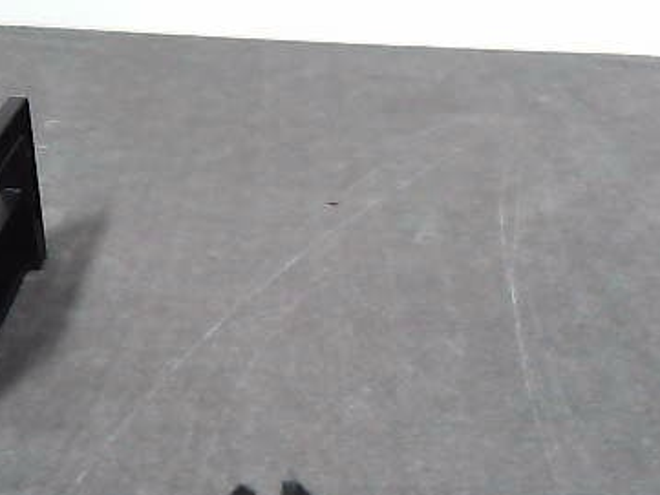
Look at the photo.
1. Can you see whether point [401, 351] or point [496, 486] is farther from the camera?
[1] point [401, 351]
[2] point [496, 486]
[1] point [401, 351]
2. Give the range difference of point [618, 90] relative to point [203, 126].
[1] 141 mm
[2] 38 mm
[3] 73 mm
[1] 141 mm
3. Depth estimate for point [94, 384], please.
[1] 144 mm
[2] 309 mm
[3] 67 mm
[2] 309 mm
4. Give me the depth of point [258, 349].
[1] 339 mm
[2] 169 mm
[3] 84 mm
[1] 339 mm
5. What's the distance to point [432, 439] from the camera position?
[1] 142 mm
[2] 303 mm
[2] 303 mm
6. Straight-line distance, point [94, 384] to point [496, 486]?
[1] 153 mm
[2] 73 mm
[1] 153 mm
